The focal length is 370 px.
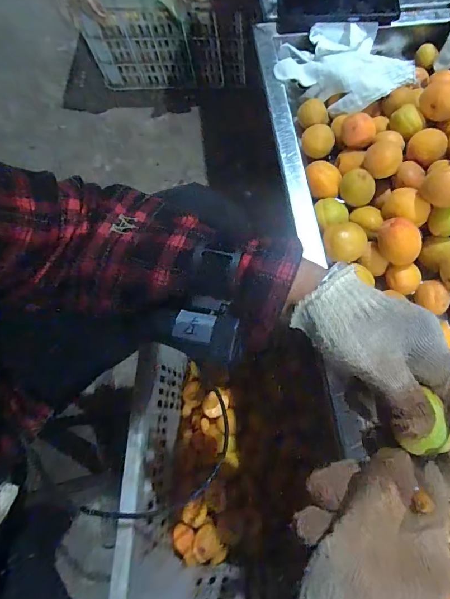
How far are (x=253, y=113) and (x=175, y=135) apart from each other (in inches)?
9.70

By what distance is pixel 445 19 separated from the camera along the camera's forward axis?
1.446ft

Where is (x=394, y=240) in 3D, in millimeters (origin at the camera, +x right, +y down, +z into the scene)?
(176, -62, 351)

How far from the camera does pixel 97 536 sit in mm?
762

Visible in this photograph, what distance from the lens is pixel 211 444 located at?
0.70 metres

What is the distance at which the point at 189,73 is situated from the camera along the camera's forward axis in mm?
1019

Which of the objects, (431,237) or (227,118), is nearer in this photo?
(431,237)

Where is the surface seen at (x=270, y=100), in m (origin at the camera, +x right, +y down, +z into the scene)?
(0.060, -0.256, 0.435)

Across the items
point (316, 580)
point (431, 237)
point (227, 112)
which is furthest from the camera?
point (227, 112)

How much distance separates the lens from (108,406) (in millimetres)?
816

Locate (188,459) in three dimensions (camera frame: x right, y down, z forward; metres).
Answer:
(-0.050, 0.258, 0.698)

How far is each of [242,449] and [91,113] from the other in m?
0.99

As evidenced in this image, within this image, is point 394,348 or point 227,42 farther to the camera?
point 227,42

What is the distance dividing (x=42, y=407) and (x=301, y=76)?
48.4 centimetres

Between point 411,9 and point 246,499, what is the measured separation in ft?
2.61

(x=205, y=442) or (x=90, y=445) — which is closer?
(x=205, y=442)

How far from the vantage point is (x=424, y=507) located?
20.5 centimetres

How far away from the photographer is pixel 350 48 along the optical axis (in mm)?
440

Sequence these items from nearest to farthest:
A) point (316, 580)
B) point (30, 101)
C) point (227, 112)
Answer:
point (316, 580) → point (227, 112) → point (30, 101)

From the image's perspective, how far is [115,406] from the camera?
81.7 centimetres

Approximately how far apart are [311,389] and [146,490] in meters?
0.31

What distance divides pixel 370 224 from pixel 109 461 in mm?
678

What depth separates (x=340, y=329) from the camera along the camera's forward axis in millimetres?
237
